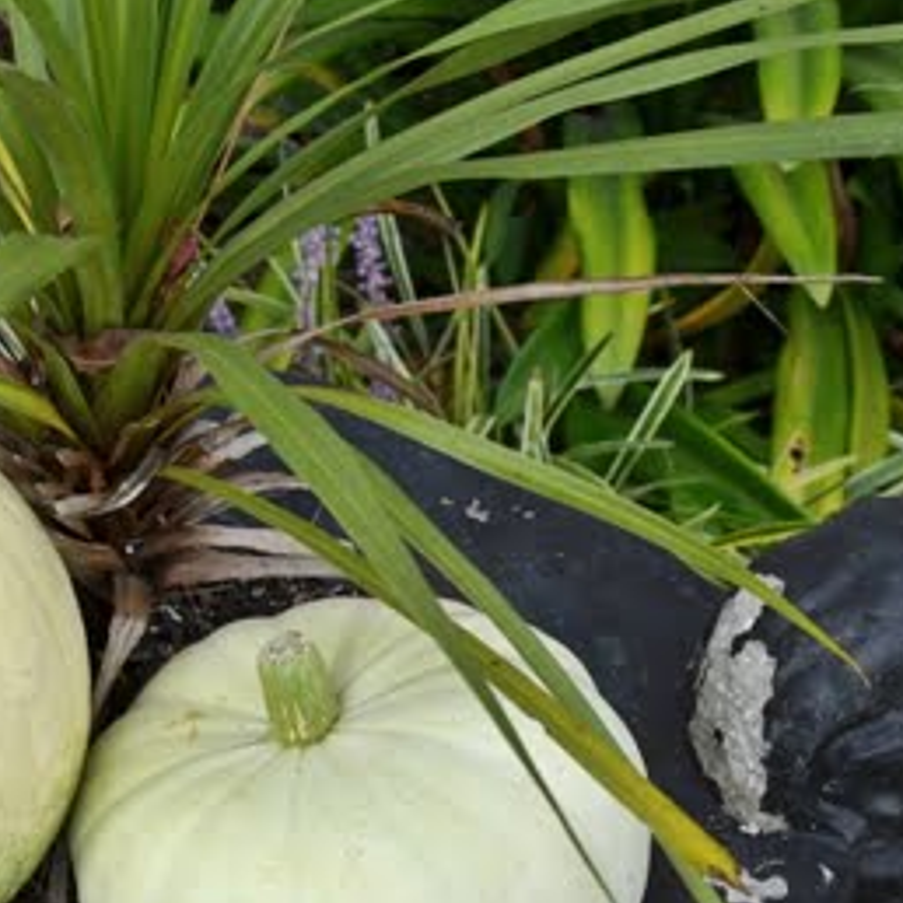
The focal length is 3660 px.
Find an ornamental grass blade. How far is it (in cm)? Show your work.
Pixel: (407, 589)
Opposite edges: (197, 337), (729, 876)
Span in the image = √((729 − 197)² + (876 − 337)²) = 757 px
Actual span ≈ 23.4 cm
Depth = focal length × actual span ÷ span in the image = 3660 × 23.4 ÷ 757 = 113.1 cm
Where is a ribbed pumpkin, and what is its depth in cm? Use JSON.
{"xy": [344, 859], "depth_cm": 122.4}
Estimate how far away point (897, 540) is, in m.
1.282
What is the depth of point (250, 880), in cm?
122.8
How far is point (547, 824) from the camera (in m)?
1.233
